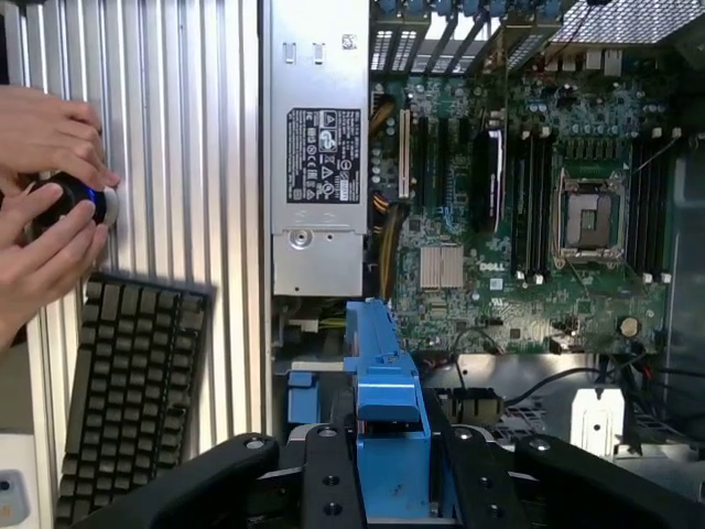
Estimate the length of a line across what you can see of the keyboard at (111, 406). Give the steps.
Physical span ≈ 12.1 cm
Endpoints: (71, 399), (186, 419)
Apparent span = √((186 − 71)² + (419 − 399)²) = 117 px
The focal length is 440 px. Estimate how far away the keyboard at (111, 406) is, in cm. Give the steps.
Distance from the camera = focal length × physical span ÷ apparent span = 440 × 12.1 ÷ 117 = 45.5 cm
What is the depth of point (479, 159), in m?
0.400
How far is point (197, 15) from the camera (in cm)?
44.6
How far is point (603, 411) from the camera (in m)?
0.386
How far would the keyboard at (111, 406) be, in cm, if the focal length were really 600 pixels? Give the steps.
Distance from the camera = focal length × physical span ÷ apparent span = 600 × 12.1 ÷ 117 = 62.1 cm
